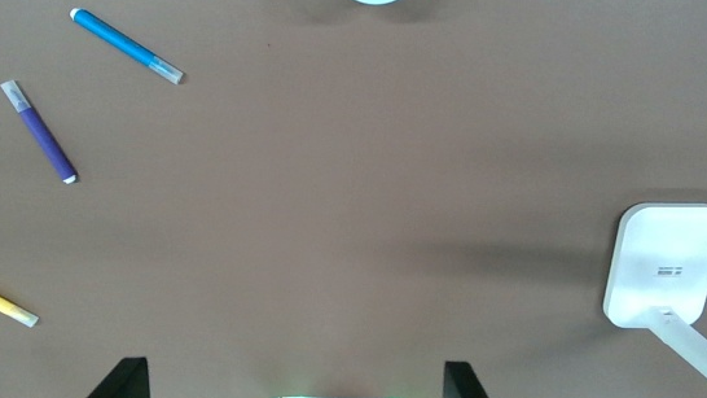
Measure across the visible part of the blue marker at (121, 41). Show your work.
Actual size ≈ 13.4 cm
Endpoints: (71, 10), (181, 79)
Apparent size = √((181 − 71)² + (79 − 10)²) = 130 px
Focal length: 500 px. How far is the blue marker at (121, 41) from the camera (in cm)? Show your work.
Distance = focal length × actual size / apparent size = 500 × 13.4 / 130 = 51.5 cm
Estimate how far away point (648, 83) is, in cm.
55.7
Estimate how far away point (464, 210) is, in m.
0.614
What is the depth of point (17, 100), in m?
0.572
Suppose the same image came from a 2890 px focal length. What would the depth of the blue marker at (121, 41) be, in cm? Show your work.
Distance = focal length × actual size / apparent size = 2890 × 13.4 / 130 = 297.9 cm
